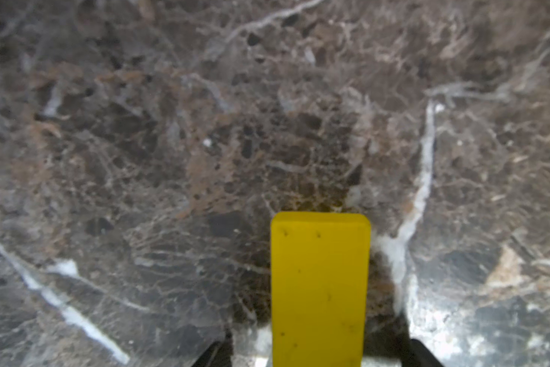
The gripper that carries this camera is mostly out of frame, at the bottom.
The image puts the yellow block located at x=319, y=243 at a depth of 7.4 cm.
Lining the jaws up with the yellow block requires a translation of 0.2 cm right and 4.6 cm up.
